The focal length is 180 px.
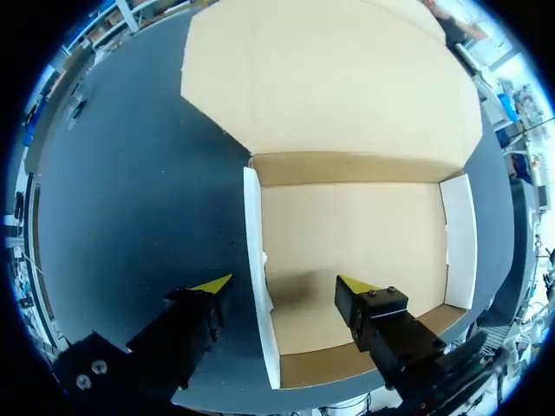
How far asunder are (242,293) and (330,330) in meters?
0.080

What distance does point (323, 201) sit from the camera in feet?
0.450

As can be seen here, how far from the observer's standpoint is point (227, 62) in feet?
0.231

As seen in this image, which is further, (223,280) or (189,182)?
(189,182)

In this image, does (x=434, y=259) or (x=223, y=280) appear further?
(x=434, y=259)

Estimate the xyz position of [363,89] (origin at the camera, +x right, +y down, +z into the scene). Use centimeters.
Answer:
(4.7, -7.6, 8.4)

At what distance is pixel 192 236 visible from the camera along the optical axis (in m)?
0.125

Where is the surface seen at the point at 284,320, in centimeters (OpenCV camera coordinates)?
(-0.1, 8.3, 12.6)

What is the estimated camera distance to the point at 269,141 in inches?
3.66

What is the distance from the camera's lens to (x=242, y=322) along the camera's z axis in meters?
0.121

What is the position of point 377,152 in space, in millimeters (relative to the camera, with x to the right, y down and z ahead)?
(59, -40, 102)

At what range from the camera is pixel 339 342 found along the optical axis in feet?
0.415

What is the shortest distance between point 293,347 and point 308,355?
0.62 inches

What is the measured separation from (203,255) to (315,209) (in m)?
0.091

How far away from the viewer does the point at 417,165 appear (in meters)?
0.114

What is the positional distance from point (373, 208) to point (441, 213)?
9.9cm

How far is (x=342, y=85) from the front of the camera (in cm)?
8.3

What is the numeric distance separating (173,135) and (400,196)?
214 mm

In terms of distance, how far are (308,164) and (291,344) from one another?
0.461 feet

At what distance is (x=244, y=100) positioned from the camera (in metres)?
0.082
